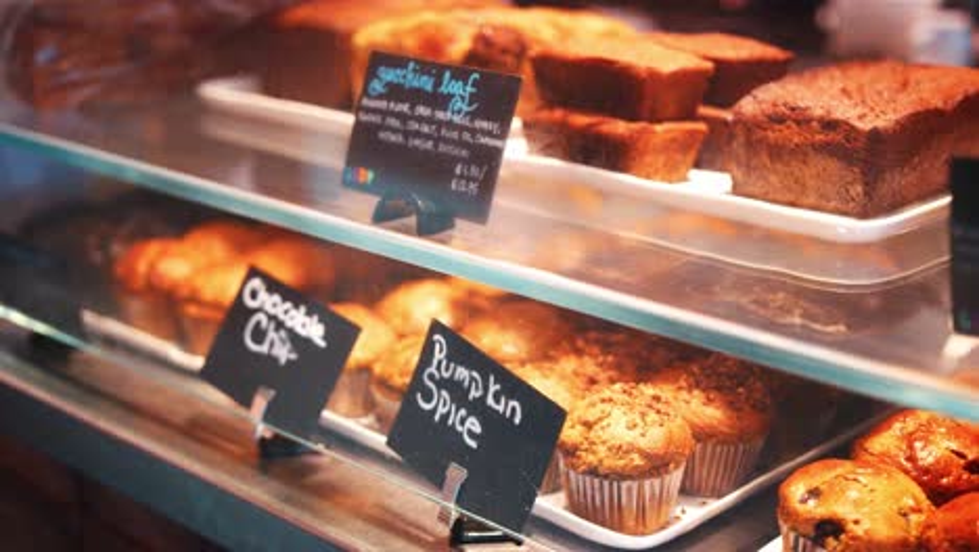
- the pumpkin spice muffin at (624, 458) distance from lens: 1085mm
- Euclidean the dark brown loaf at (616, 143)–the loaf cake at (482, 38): 177mm
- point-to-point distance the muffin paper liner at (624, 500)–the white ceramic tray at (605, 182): 200mm
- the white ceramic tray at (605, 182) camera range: 1152mm
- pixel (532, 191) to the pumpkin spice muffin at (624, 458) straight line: 206mm
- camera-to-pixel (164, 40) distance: 1507mm
